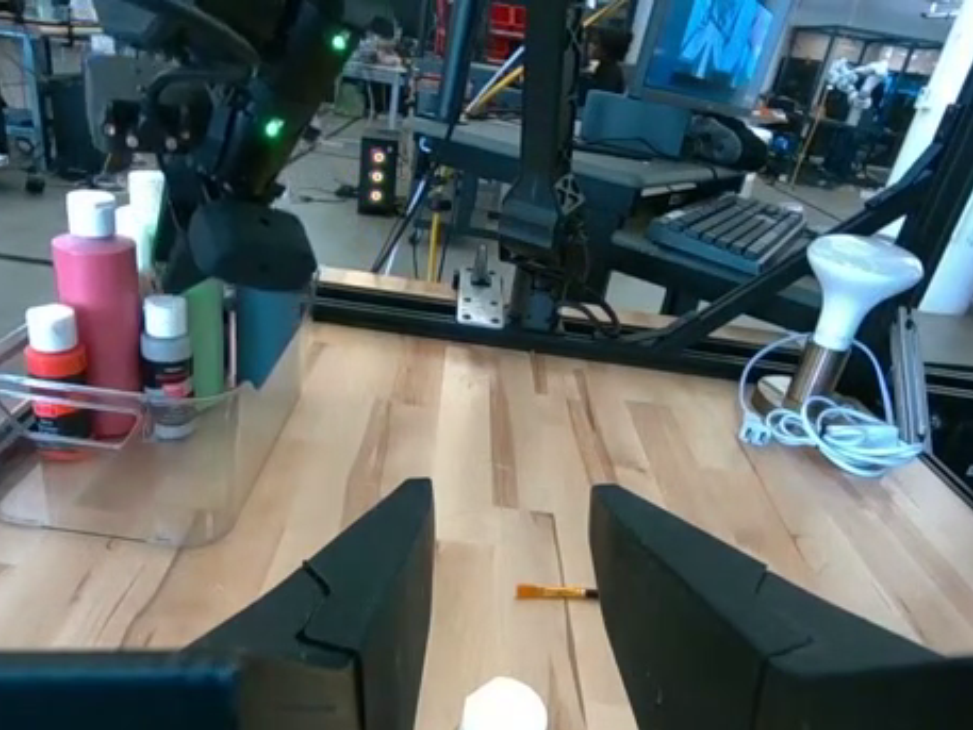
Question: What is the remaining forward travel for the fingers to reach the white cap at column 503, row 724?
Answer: 0.070 meters.

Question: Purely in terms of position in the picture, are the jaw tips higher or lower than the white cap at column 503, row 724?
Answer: Higher.

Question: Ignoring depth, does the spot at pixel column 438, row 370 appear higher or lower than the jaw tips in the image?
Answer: Higher.

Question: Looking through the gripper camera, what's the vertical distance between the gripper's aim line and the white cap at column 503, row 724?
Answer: 0.117 meters down.

